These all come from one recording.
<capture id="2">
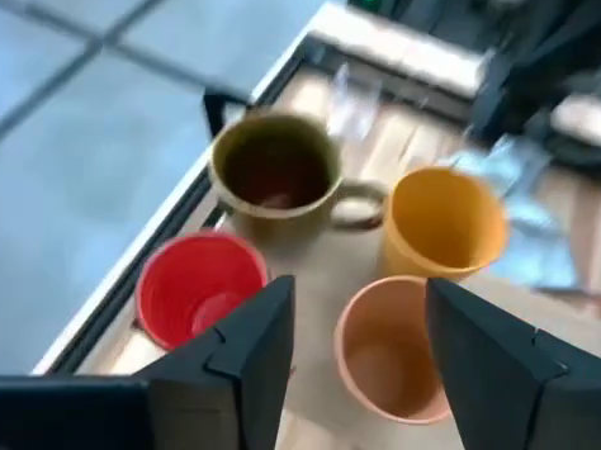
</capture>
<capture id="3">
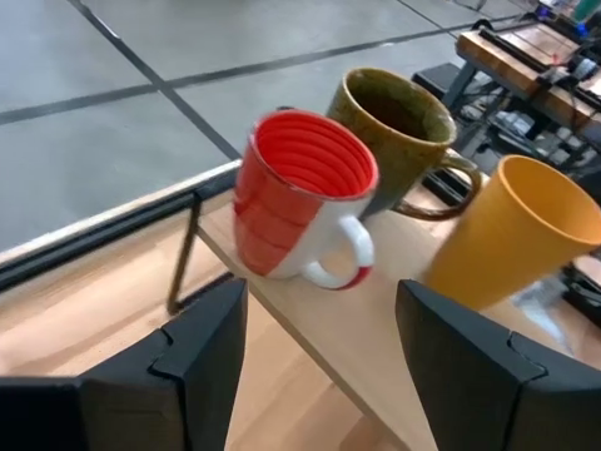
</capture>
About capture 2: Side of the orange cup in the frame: right.
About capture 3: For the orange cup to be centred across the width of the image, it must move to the left.
